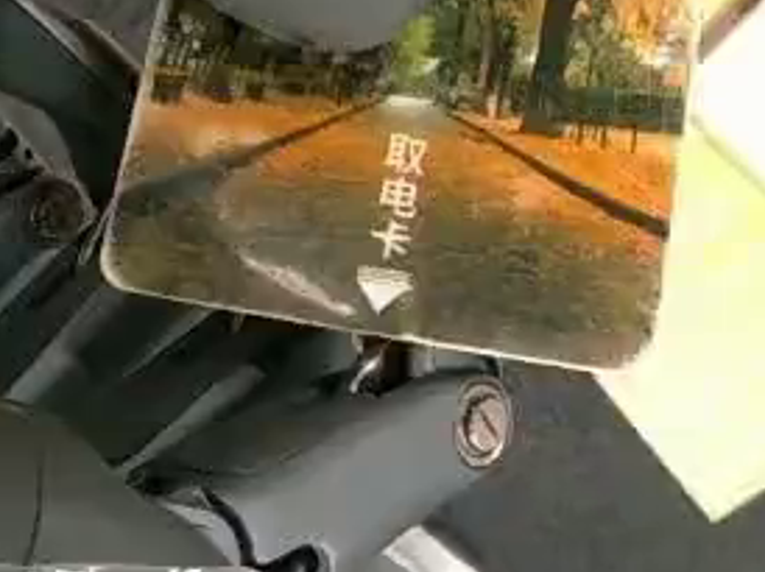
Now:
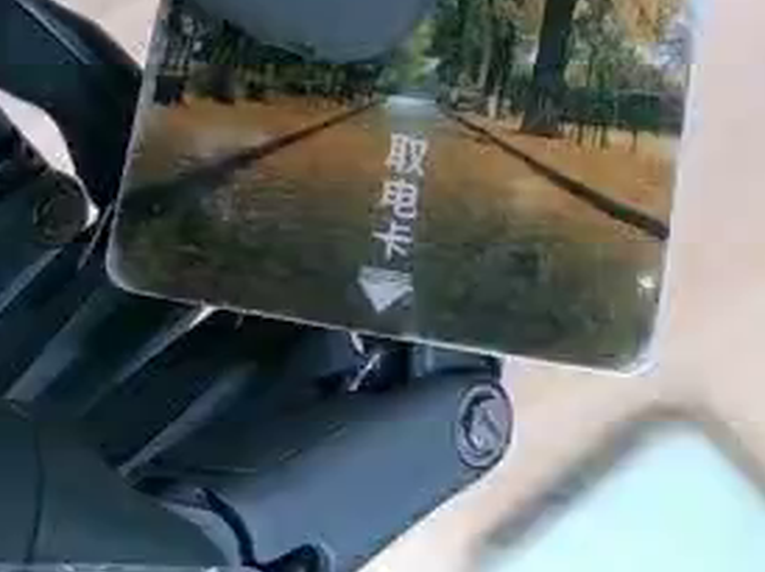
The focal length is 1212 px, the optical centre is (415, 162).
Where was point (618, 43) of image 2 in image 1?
moved
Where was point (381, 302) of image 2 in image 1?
moved
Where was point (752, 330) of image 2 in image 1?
out of view
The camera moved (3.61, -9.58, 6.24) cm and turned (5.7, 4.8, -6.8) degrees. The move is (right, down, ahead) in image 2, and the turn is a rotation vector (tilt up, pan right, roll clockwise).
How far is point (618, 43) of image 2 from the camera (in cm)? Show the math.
Match in image 1: it moved, so can't triangulate
Depth: about 12.4 cm
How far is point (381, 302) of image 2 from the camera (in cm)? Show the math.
Match in image 1: it moved, so can't triangulate
Depth: about 12.2 cm
